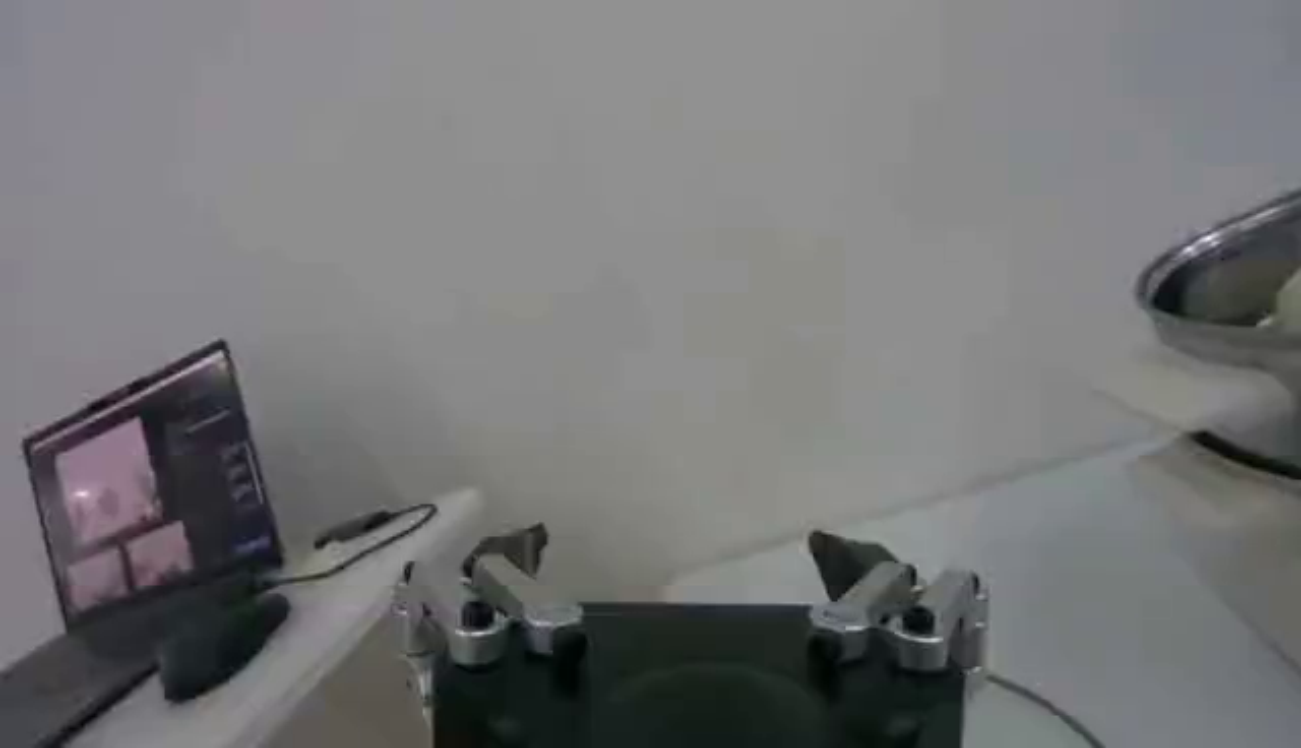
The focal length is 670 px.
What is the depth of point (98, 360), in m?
0.887
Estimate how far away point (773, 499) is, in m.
0.745
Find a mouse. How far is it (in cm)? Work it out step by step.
Position in the image: (206, 653)
Edges: (210, 617), (237, 671)
Size in the image = √((237 - 210)² + (671 - 617)²) = 60 px
Real size ≈ 4.5 cm
Distance = focal length × real size / size in the image = 670 × 4.5 / 60 = 50.2 cm
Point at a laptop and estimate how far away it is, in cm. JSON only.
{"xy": [147, 474], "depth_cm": 75.5}
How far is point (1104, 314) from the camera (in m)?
0.616
